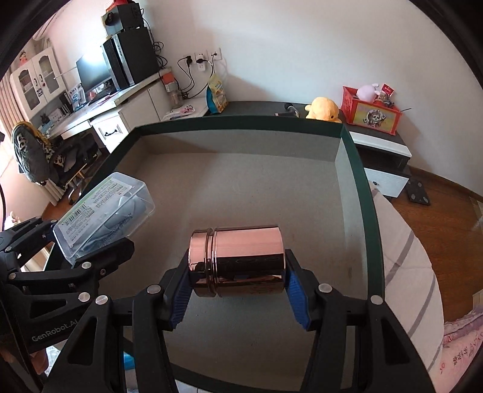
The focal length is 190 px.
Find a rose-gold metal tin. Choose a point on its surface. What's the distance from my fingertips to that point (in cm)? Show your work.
Where the fingertips would meet: at (239, 258), depth ≈ 12.9 cm
Rose-gold metal tin: at (230, 261), depth ≈ 9.0 cm
Ahead = object depth - fingertip depth = 9.0 - 12.9 = -3.9 cm
Right of the fingertips ≈ -0.5 cm
Down from the fingertips ≈ -1.0 cm
Distance = sqrt(ahead^2 + right^2 + down^2) = sqrt((-3.9)^2 + (-0.5)^2 + (-1.0)^2) = 4.1 cm
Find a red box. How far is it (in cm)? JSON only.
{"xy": [376, 116], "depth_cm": 68.0}
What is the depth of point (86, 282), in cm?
7.1
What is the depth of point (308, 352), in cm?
9.3
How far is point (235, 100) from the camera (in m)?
1.05
